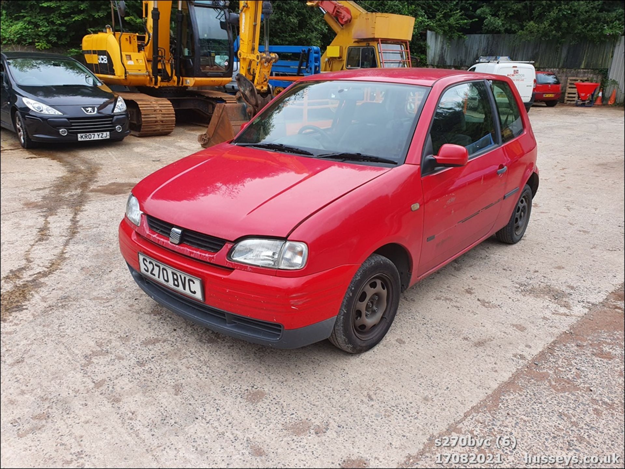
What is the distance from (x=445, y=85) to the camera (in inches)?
144

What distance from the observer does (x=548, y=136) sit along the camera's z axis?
12.6 metres

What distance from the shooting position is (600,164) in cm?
915

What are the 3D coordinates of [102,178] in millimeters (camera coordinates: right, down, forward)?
(-2959, -783, 7008)

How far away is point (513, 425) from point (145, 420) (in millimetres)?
1867

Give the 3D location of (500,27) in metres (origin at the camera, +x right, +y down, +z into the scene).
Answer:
(9.36, -10.30, 24.83)

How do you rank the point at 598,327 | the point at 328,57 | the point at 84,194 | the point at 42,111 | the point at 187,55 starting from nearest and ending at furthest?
the point at 598,327
the point at 84,194
the point at 42,111
the point at 187,55
the point at 328,57

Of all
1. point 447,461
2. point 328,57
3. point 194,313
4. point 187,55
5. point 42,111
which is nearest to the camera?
point 447,461

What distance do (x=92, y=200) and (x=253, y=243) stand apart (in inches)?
162

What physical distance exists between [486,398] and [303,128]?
224 cm

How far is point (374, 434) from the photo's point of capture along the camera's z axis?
2.47 meters

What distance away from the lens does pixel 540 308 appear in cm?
381

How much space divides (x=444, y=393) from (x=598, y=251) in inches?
123

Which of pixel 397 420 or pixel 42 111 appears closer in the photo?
pixel 397 420

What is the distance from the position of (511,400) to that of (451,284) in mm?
1509

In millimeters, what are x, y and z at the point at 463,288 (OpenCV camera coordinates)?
(1244, 444, 4117)

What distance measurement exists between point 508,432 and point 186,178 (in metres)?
2.37

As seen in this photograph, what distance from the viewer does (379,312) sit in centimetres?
318

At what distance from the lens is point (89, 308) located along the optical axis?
3520 mm

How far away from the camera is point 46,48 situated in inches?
660

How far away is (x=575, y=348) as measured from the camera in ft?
10.7

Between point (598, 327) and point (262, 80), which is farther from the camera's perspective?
point (262, 80)

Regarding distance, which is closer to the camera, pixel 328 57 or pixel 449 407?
pixel 449 407
